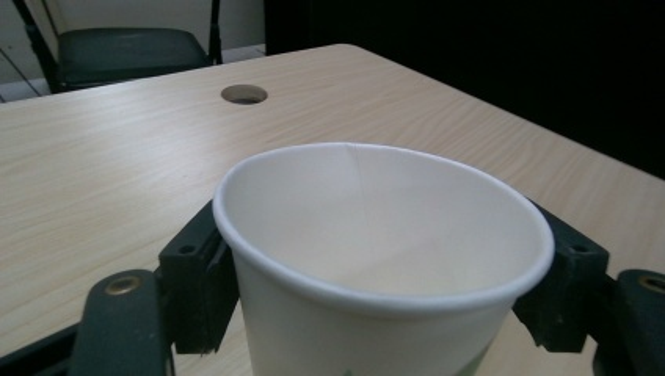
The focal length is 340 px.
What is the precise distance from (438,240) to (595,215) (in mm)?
270

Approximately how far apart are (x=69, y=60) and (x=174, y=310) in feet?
3.556

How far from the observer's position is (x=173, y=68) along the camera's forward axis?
0.931m

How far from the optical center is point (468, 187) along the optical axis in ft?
0.273

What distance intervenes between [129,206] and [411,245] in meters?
0.201

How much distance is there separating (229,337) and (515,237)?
5.65 inches

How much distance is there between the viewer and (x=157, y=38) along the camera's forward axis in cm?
105.6

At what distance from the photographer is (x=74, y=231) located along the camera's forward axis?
0.661ft

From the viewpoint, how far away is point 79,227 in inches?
8.00

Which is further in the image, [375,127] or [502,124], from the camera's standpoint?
[502,124]

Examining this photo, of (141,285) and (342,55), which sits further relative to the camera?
(342,55)

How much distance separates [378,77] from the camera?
45.0 centimetres

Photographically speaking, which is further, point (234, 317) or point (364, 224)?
point (234, 317)

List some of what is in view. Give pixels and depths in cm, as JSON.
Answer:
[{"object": "cup", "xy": [377, 259], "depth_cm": 10.0}]

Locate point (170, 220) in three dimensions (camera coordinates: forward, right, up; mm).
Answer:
(218, -104, -21)

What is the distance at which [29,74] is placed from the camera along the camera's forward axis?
41.29 inches

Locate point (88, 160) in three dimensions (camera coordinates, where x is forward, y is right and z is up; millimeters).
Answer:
(251, -180, 20)

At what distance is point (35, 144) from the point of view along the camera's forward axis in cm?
25.6
